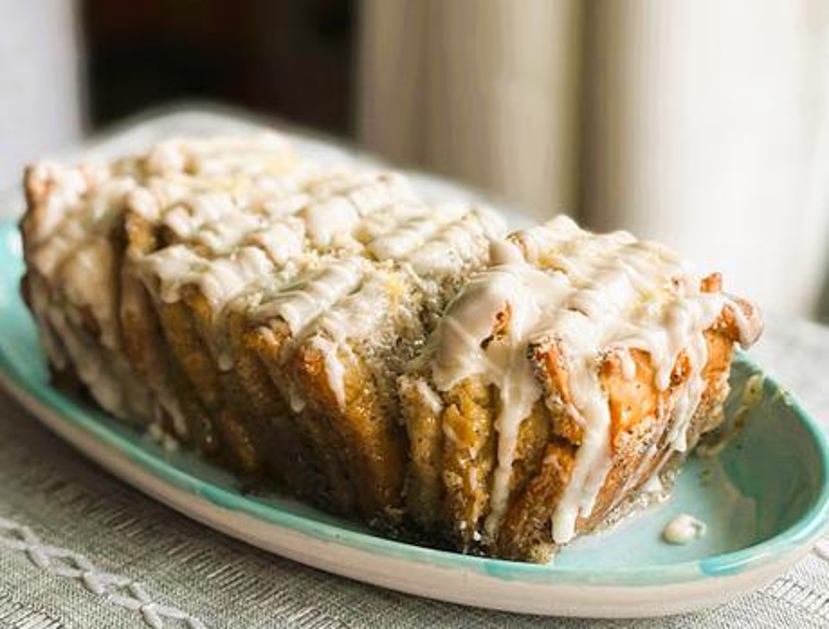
Work out how far the pull apart bread is from the camera's viewpoint. Give it in millimeters.
605 mm
Depth to point <18, 453>, please. Give it in millimeters.
676 mm
Looking at this photo, what's the depth of point <296, 256> in millimeters?
639 mm
Point <359, 346> and point <251, 152>: which one is nearer to the camera?
point <359, 346>
